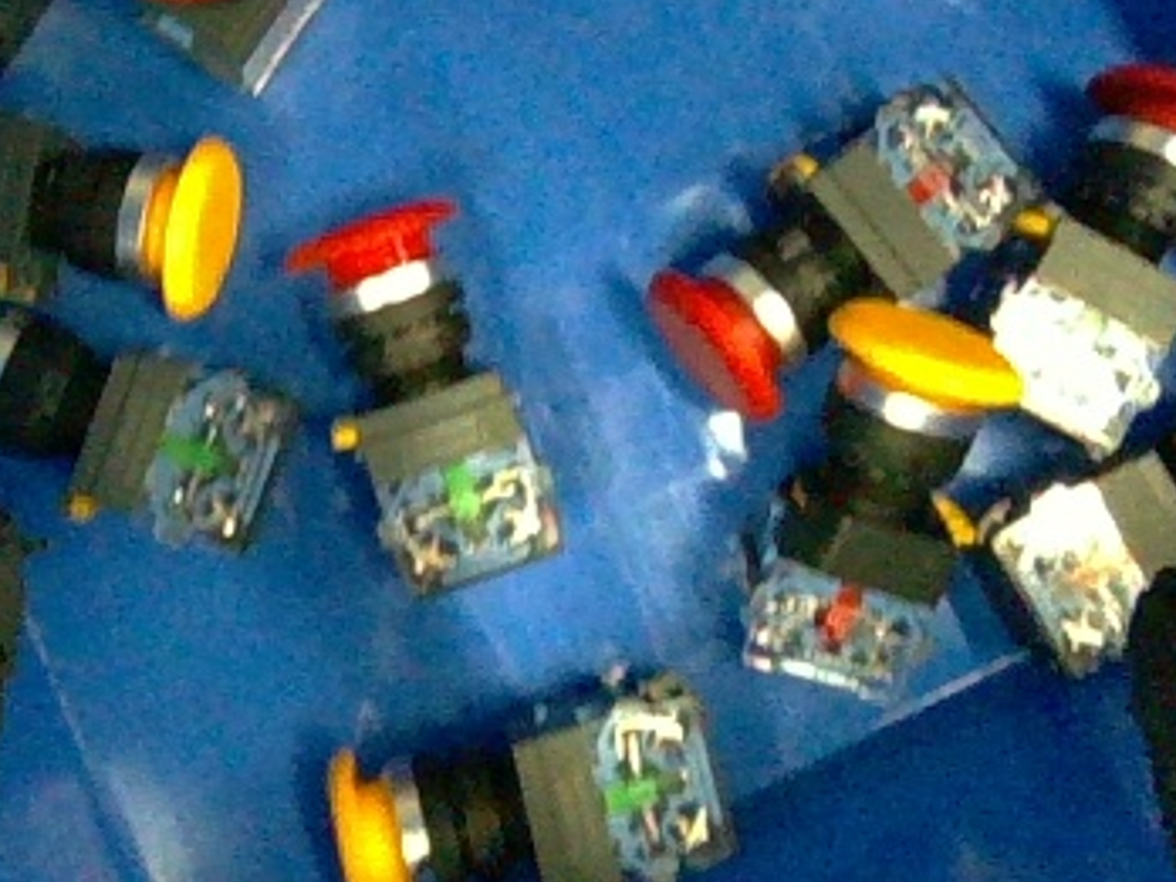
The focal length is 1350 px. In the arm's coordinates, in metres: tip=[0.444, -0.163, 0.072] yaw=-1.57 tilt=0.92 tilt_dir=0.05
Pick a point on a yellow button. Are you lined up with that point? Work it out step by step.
Yellow button: pixel (934, 359)
Spot straight below the gripper: (524, 738)
Error right in the picture ≈ 0.075 m
Error up in the picture ≈ 0.065 m
Picture right, in the arm's axes = (cos(yaw), sin(yaw)) = (cos(-1.57), sin(-1.57)) = (0.001, -1.000)
Picture up, in the arm's axes = (-sin(yaw), cos(yaw)) = (1.000, 0.001)
Move = error right × picture right + error up × picture up = 0.075 × (0.001, -1.000) + 0.065 × (1.000, 0.001) = (0.065, -0.075) m
Goal = tip + move = (0.444, -0.163) + (0.065, -0.075) = (0.509, -0.238) m
Length of the move = √(0.065² + (-0.075)²) = 0.099 m
Lined up (within 0.02 m)? 0.099 ≥ 0.02, so no
